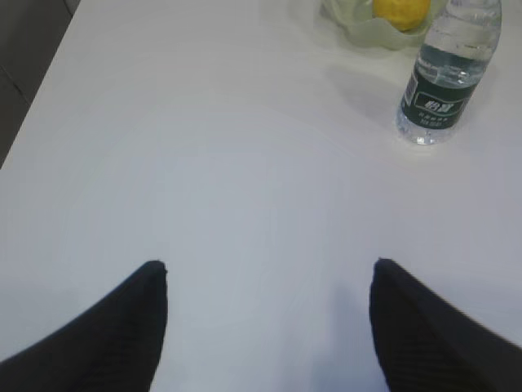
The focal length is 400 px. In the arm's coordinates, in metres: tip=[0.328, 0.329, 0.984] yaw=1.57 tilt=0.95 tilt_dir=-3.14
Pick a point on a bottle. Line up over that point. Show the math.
Bottle: at (461, 41)
Where the gripper would land: (263, 384)
Error right in the picture ≈ 0.153 m
Error up in the picture ≈ 0.233 m
Picture right, in the arm's axes = (cos(yaw), sin(yaw)) = (cos(1.57), sin(1.57)) = (0.001, 1.000)
Picture up, in the arm's axes = (-sin(yaw), cos(yaw)) = (-1.000, 0.001)
Move = error right * picture right + error up * picture up = 0.153 * (0.001, 1.000) + 0.233 * (-1.000, 0.001) = (-0.233, 0.153) m
Target = tip + move = (0.328, 0.329) + (-0.233, 0.153) = (0.095, 0.482) m
Length of the move = sqrt((-0.233)^2 + 0.153^2) = 0.279 m
Lined up to begin with (within 0.02 m)? 0.279 >= 0.02, so no
